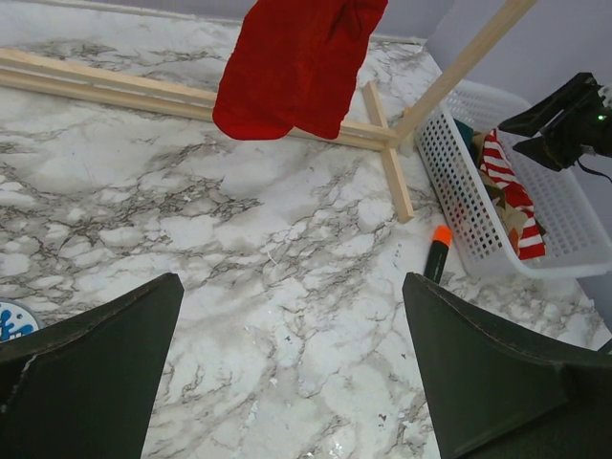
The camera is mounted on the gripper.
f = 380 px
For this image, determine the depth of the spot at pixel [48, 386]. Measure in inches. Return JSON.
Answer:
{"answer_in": 2.9}
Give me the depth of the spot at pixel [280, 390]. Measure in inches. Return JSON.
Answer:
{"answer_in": 15.0}
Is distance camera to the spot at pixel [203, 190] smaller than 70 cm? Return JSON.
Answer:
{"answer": true}
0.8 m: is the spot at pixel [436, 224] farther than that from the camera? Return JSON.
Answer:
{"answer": false}
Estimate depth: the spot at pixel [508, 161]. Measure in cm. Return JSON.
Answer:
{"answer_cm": 67.3}
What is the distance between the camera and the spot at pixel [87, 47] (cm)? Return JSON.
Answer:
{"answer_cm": 46.7}
